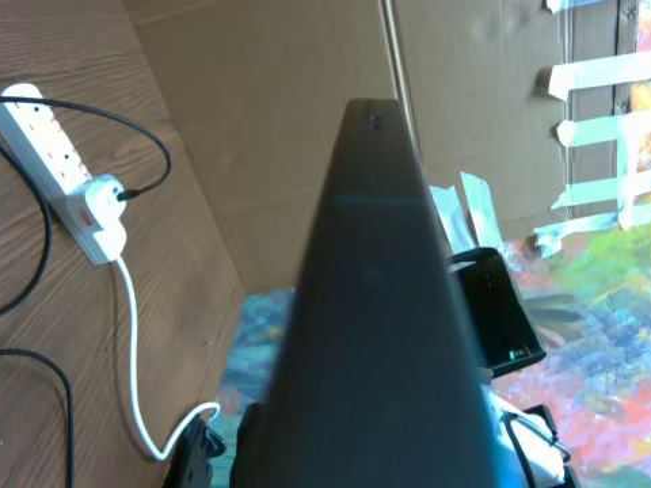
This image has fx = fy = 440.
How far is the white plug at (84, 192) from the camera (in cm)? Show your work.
Actual span ~ 18.4 cm
Opposite edges: (21, 103), (123, 247)
Span in pixels = sqrt((123 - 21)**2 + (247 - 103)**2) = 176 px
Distance = focal length * actual span / span in pixels = 440 * 18.4 / 176 = 46.0 cm
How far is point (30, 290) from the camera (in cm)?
41.9
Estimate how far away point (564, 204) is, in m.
0.949
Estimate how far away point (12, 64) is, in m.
0.468
